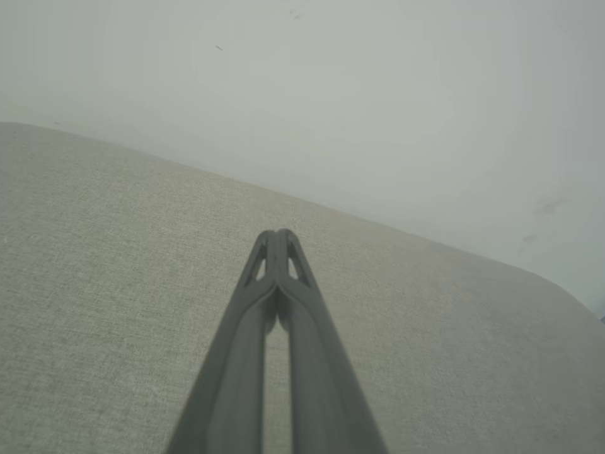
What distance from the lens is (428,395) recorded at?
0.860ft

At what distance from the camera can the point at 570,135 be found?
26.23 inches

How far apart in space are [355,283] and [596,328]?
0.461 meters

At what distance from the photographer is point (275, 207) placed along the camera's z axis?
1.433 ft

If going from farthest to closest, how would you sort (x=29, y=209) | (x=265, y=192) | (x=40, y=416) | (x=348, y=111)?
(x=348, y=111), (x=265, y=192), (x=29, y=209), (x=40, y=416)

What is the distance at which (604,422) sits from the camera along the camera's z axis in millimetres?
318

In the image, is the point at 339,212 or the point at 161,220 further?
the point at 339,212

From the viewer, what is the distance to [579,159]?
69.7cm

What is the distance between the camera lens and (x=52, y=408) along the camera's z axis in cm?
15.9

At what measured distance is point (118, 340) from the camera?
201mm

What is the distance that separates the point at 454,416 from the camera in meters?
0.255

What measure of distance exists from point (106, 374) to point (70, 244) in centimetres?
12.4

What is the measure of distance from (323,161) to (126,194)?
0.412 meters

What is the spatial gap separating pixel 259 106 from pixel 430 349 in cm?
48.9

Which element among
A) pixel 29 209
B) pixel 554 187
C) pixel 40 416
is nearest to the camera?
pixel 40 416

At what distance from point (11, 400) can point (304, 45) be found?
0.584 m

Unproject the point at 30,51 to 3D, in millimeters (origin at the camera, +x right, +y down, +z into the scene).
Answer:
(-483, -312, 497)

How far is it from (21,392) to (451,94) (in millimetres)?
716

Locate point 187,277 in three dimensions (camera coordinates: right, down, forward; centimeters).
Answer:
(-9.9, 4.3, 26.4)

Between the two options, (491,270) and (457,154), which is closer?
(491,270)

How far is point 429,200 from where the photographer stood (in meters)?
0.723

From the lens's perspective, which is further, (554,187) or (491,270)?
(554,187)

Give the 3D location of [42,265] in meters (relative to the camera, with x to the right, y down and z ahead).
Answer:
(-0.196, 0.030, 0.221)
